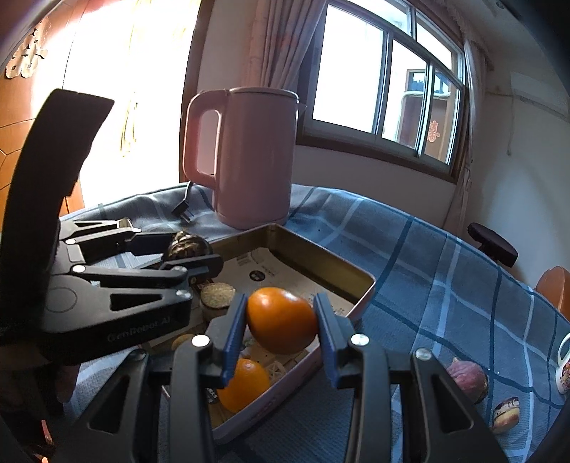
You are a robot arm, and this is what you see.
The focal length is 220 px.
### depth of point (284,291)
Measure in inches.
4.3

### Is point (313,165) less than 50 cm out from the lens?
No

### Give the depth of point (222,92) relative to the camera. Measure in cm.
26.8

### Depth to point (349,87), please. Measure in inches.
40.7

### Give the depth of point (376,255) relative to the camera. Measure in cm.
31.3

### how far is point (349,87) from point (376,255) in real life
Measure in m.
1.250

